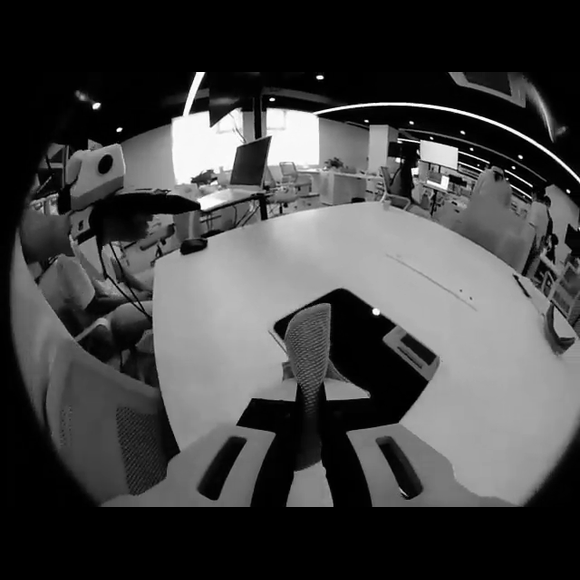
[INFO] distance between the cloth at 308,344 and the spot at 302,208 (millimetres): 3832
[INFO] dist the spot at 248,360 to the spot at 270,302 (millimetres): 122
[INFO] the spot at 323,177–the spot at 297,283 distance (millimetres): 4023
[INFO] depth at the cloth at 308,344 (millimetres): 110
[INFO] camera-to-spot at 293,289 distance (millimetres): 369
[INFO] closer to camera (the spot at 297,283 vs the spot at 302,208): spot at 297,283
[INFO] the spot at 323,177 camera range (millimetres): 3528
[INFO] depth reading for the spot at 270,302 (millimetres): 342
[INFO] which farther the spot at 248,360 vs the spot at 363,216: spot at 363,216
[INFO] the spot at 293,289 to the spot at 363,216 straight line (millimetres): 582
